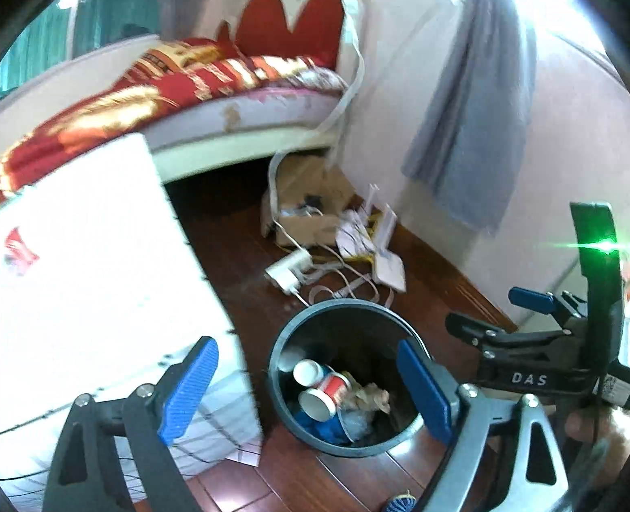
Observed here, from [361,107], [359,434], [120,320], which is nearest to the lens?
[120,320]

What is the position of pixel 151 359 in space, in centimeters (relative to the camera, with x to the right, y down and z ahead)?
(-8.1, 5.0, 9.5)

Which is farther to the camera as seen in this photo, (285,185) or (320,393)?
(285,185)

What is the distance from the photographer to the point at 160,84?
41.4 cm

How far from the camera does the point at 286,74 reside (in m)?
0.602

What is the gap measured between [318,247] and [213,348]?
0.731 m

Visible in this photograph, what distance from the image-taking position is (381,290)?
2.415 feet

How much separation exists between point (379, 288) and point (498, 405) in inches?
27.71

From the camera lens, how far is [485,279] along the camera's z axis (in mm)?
682

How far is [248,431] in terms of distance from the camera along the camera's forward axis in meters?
0.220

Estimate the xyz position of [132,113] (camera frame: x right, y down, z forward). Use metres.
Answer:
(-0.403, -0.332, 0.374)

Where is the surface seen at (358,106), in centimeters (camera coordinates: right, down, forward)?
(16.7, -56.4, 80.2)

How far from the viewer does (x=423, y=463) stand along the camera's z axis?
0.378 m

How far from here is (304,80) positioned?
0.647m

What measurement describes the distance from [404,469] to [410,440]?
0.246 ft

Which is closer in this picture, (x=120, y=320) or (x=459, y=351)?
(x=120, y=320)

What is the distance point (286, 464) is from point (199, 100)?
0.848 meters

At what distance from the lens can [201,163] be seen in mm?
615

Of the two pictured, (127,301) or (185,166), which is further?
(185,166)

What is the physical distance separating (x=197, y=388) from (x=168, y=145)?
24.95 inches

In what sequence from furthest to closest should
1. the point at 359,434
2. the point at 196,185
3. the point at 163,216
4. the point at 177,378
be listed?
the point at 196,185, the point at 359,434, the point at 163,216, the point at 177,378

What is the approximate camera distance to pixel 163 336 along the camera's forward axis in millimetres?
104

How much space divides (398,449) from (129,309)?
22.83 inches
